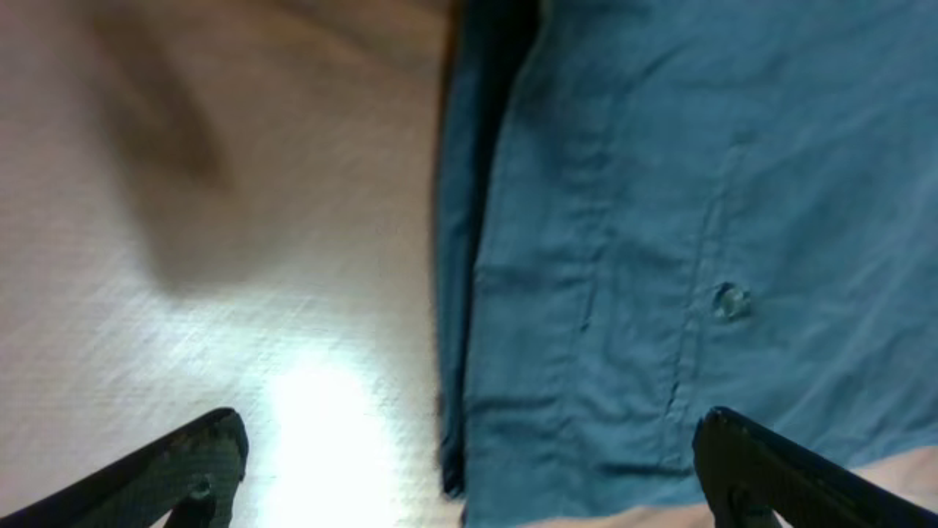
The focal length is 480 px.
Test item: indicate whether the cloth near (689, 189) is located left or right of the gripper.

Right.

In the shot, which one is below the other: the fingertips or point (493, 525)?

Point (493, 525).

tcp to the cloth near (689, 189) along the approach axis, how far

0.120m.

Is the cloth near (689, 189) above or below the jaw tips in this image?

Above.

